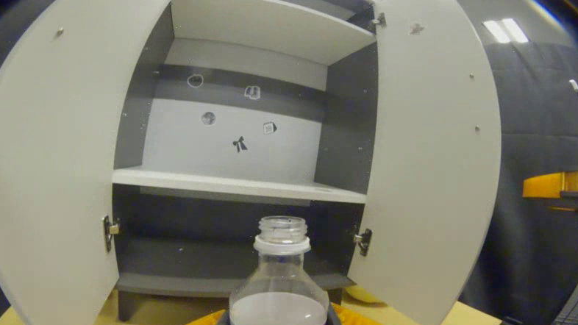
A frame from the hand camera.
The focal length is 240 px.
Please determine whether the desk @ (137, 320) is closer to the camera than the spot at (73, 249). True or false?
False.

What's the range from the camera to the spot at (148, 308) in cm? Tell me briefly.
The spot at (148, 308) sits about 32.8 centimetres away.

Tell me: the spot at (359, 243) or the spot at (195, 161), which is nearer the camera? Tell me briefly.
The closer one is the spot at (359, 243).

